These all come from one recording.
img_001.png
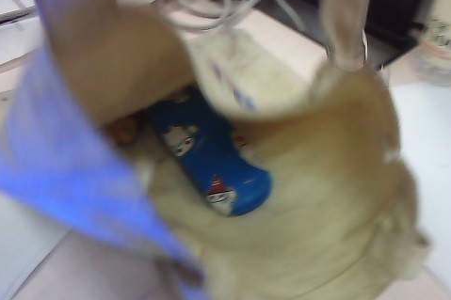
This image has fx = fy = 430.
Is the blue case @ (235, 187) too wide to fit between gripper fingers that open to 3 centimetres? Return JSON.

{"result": true}

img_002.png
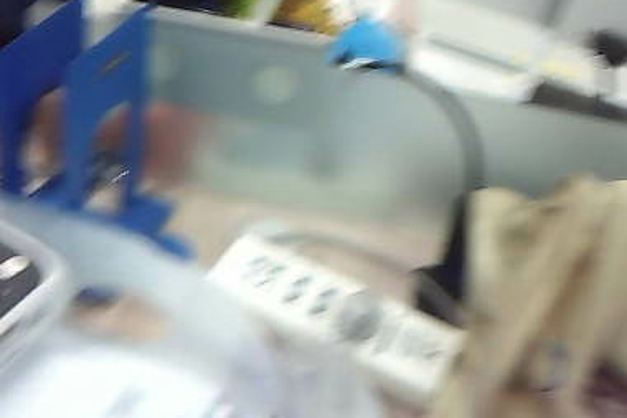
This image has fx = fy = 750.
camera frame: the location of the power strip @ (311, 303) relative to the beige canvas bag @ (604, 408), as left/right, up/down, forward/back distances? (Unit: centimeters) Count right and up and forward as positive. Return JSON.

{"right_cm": -20.2, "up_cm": 5.9, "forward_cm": 5.7}

